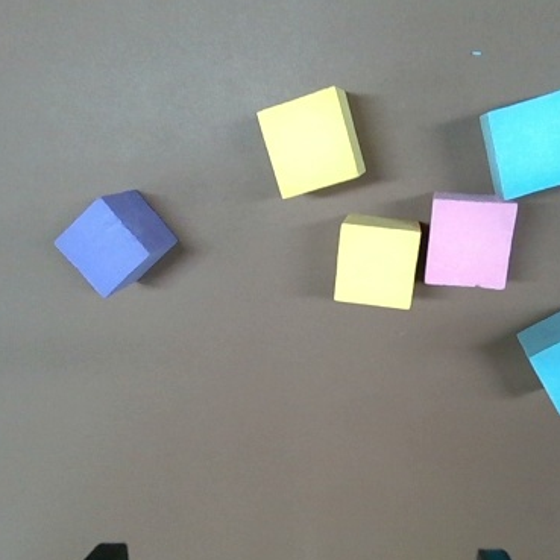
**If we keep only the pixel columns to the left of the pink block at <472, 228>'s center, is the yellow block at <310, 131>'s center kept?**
yes

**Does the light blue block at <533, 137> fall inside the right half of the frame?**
yes

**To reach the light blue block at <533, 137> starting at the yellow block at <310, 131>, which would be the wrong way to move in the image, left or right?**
left

